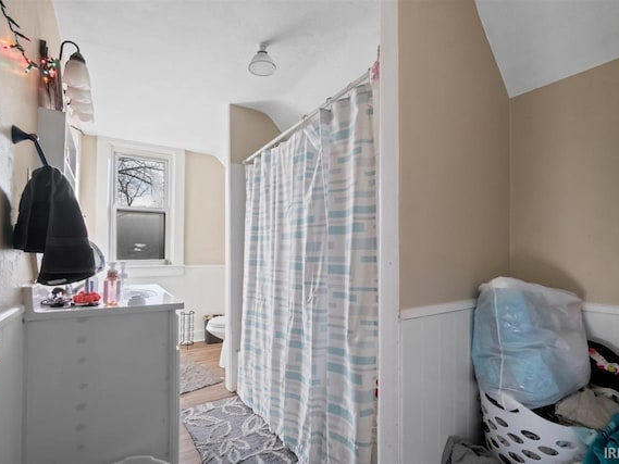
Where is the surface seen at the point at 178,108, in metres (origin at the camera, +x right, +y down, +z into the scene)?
(-1.07, -1.01, 2.52)

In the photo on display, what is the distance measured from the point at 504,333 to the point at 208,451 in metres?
1.62

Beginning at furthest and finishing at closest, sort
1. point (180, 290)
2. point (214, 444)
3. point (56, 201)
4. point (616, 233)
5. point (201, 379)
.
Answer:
1. point (180, 290)
2. point (201, 379)
3. point (214, 444)
4. point (616, 233)
5. point (56, 201)

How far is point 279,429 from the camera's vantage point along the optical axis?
5.88 feet

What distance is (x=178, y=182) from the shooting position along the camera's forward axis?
3.49 metres

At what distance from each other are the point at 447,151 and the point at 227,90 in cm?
168

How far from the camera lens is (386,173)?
108 centimetres

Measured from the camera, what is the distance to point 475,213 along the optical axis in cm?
130

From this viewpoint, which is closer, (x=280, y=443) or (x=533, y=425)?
(x=533, y=425)

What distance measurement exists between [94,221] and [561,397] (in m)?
3.66

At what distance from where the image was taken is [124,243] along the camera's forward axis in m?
3.27

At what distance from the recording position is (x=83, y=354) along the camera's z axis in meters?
1.14

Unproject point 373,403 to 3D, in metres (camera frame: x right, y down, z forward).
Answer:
(0.27, 0.72, 1.32)

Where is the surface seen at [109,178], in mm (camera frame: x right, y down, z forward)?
(-2078, -554, 3173)

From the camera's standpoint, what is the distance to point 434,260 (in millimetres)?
1134

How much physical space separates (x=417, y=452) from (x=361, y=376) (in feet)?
1.05

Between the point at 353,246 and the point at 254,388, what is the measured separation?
4.44 feet

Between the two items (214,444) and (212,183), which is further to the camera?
(212,183)

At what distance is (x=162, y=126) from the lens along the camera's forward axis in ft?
9.45

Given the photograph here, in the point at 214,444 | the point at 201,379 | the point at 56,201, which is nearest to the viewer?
the point at 56,201

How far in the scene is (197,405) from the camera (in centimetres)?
219

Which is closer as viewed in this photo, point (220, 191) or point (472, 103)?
point (472, 103)

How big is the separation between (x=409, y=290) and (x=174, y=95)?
2.20 meters
